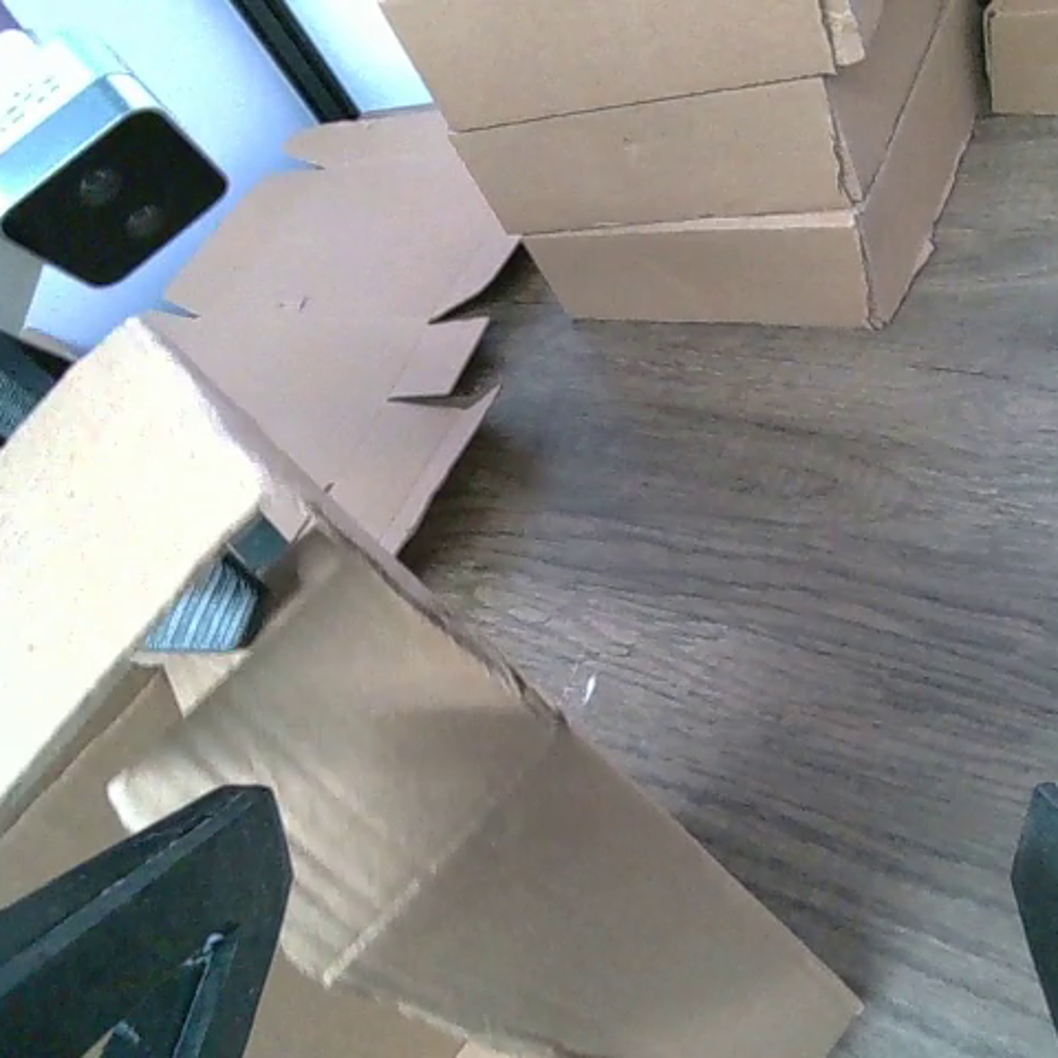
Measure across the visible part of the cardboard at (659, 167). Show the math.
True span: about 19.9 cm
Opposite edges: (499, 217), (908, 91)
Span in pixels = sqrt((908 - 499)^2 + (217 - 91)^2) = 428 px
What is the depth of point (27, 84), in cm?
17.0
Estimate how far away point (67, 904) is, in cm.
6.5
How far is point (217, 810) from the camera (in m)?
0.084
